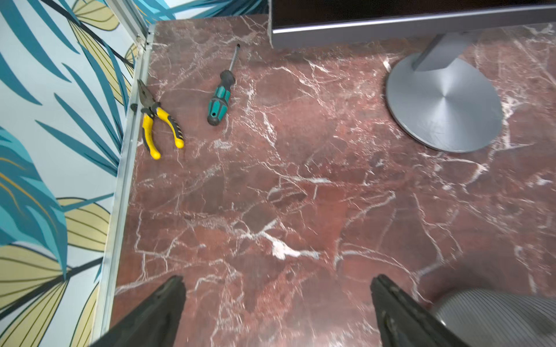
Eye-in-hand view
How far back from the lens is the point at (467, 179)? Give it in cm.

Approximately 31.1 cm.

Distance from the point at (418, 316) to the point at (221, 172)? Give it in cm.

Approximately 28.5 cm.

Tell me the distance from the camera to the point at (221, 172). Give it in cm.

Approximately 31.2 cm.

Quick one: the point at (377, 11) nearer the lens than the point at (204, 271)? (yes/no)

Yes.

Is the point at (366, 97) or the point at (418, 316) the nearer one?

The point at (418, 316).

Say the depth of the point at (214, 135). Give it in cm.

Approximately 33.3 cm.

